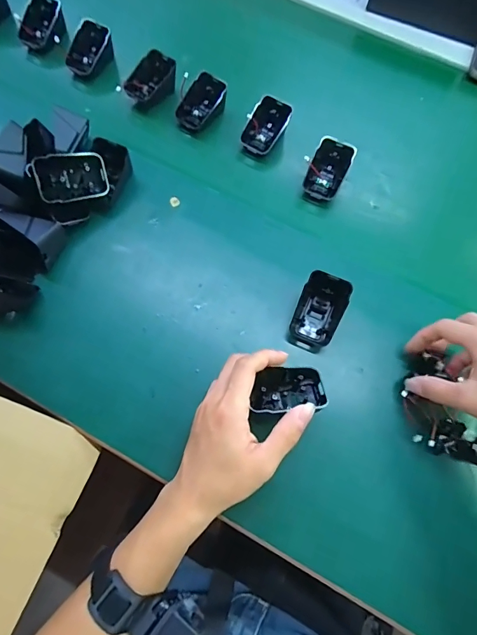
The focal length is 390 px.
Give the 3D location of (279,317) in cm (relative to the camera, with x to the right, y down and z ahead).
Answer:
(4.4, 0.0, 41.8)

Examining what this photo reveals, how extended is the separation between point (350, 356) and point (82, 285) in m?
0.286

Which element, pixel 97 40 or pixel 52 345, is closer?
pixel 52 345

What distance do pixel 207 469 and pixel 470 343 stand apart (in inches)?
9.25

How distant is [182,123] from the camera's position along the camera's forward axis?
505 mm

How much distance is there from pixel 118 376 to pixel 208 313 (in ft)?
0.359

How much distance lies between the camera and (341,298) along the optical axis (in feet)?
1.263

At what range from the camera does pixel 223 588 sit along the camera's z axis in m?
0.411

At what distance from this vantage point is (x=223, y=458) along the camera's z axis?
0.979ft

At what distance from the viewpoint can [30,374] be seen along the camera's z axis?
0.379 meters

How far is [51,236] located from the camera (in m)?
0.401

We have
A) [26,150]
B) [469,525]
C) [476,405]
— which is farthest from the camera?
[26,150]

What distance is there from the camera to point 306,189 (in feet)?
1.551

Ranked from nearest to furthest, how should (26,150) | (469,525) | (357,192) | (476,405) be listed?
1. (476,405)
2. (469,525)
3. (26,150)
4. (357,192)

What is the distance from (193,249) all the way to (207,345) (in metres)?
0.113

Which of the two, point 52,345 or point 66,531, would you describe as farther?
point 52,345

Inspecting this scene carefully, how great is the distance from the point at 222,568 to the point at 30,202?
454 mm

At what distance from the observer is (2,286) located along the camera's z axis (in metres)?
0.395

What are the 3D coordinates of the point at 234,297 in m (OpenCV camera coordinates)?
(-0.004, -0.021, 0.418)

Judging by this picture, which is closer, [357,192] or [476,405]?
[476,405]

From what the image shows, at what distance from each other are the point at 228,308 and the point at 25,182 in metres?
0.251

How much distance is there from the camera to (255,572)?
0.429 meters

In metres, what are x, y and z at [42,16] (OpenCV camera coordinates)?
(-0.263, -0.405, 0.527)
